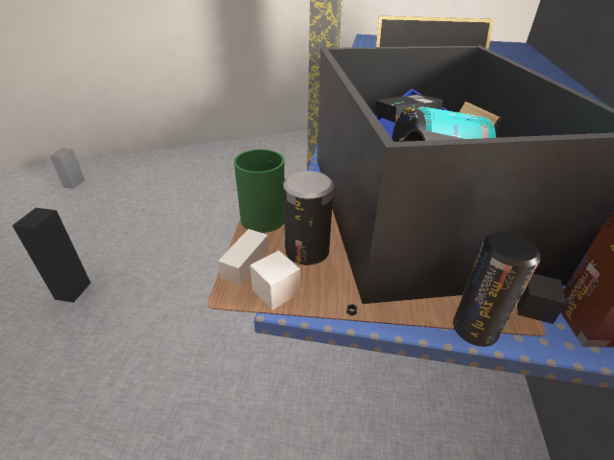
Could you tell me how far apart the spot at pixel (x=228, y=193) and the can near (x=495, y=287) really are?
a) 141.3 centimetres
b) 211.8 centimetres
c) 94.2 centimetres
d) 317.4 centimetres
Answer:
b)
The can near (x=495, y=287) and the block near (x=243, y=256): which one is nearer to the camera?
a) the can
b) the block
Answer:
a)
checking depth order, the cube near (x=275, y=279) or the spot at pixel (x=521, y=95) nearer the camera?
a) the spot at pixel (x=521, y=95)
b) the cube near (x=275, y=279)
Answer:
b)
